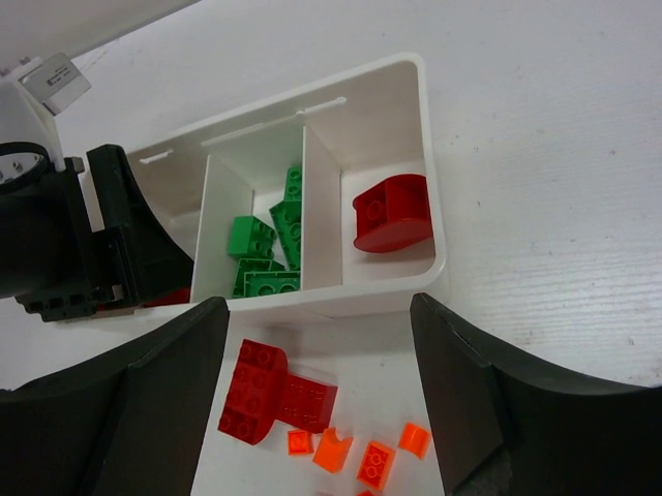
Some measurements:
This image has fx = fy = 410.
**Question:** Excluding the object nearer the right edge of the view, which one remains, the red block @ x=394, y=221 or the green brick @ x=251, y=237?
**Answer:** The green brick.

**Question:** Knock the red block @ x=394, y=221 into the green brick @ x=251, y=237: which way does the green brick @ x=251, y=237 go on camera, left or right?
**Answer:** Left.

